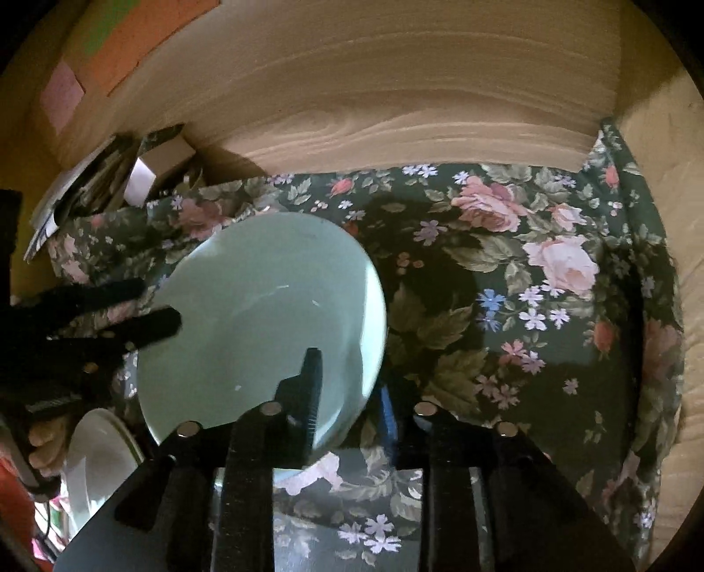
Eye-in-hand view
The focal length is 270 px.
**Question:** How far from the point at (275, 303) is the point at (216, 140) in centimetres?
**Answer:** 20.9 cm

**Question:** distance from camera to the point at (275, 303) in centimetres?
**Answer:** I'd estimate 17.3 cm.

**Question:** Is the point at (478, 183) or the point at (216, 140) the nearer one?
**Answer:** Looks like the point at (478, 183).

**Question:** Need the camera-distance difference: the point at (260, 225) minus the point at (447, 436). Use centimetres.
**Answer:** Depth difference is 8.9 cm.

**Question:** What depth would a depth sensor at the camera report for the point at (137, 160) in centimetres?
**Answer:** Approximately 18.8 cm.

**Question:** From where this photo was taken, how far away is the point at (260, 373) in centimetres?
**Answer:** Its depth is about 15.3 cm.

**Question:** I want to know how far the point at (478, 183) is from the point at (260, 373). Use centimetres.
**Answer:** About 21.9 cm apart.

